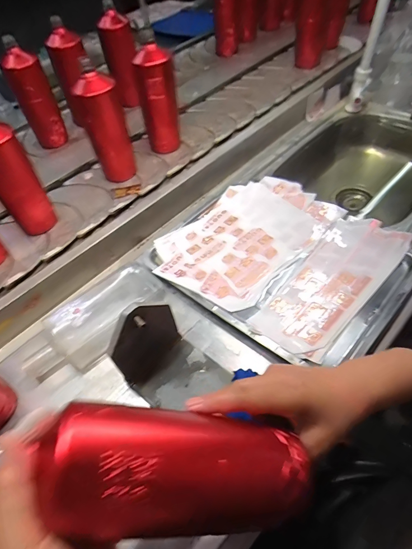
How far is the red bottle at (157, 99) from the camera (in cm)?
66.4
